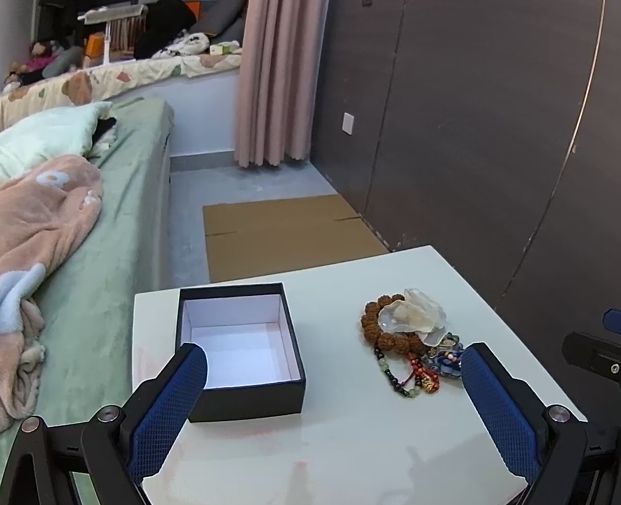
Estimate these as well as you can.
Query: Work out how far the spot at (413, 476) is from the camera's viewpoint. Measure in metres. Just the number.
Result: 0.215
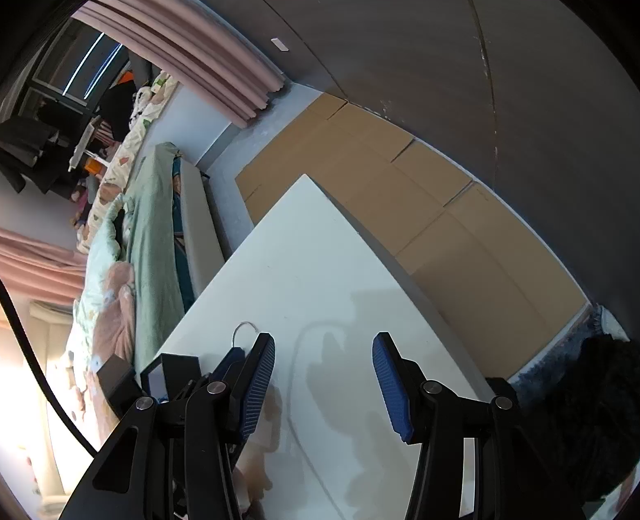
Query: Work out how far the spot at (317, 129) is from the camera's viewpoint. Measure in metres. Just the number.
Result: 1.021
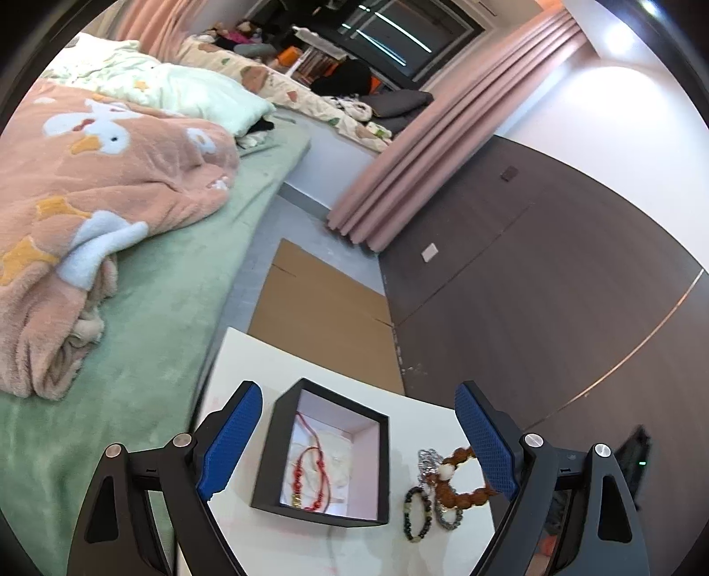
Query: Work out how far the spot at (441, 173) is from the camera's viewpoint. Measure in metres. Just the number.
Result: 1.391
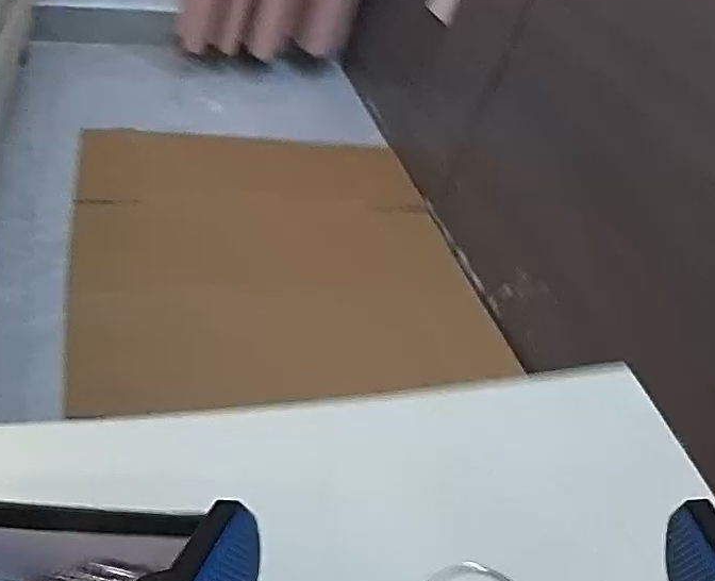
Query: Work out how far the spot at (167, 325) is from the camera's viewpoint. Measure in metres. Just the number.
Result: 0.902
